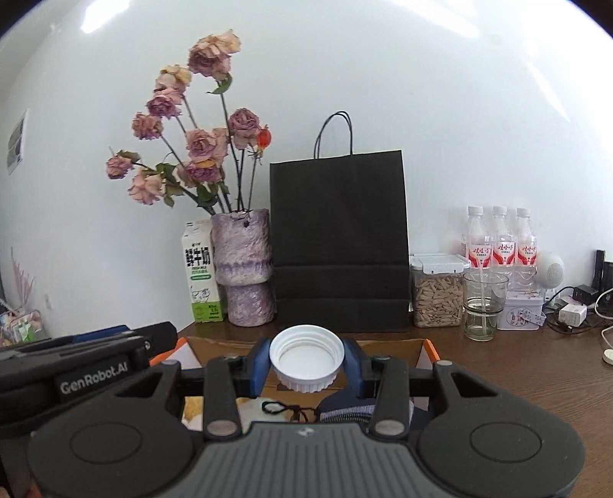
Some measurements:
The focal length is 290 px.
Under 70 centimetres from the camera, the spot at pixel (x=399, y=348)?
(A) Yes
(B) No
A

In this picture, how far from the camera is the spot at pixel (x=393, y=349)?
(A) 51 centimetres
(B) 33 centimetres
B

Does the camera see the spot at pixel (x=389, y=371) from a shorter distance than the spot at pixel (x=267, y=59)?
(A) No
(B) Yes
B

